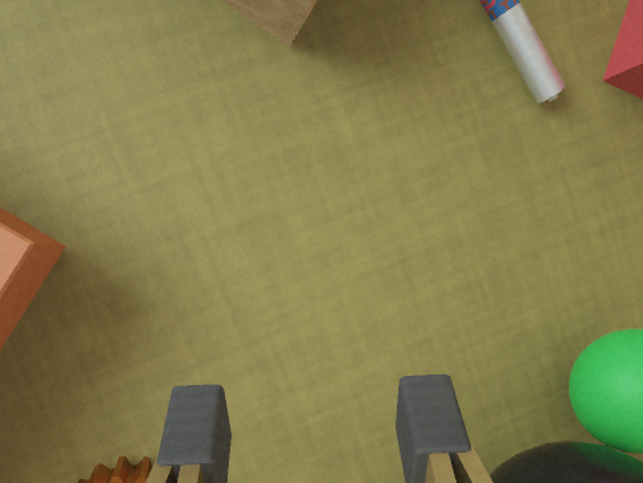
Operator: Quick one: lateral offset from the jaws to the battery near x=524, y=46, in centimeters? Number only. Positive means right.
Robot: +7.6
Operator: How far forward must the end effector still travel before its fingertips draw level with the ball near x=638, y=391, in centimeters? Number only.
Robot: 6.2
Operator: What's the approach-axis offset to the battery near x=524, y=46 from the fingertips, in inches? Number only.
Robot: 5.6
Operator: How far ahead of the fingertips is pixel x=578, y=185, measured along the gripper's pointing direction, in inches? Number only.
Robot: 5.1
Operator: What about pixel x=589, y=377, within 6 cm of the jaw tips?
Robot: No.
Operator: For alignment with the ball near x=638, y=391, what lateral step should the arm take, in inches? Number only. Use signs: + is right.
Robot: +4.1
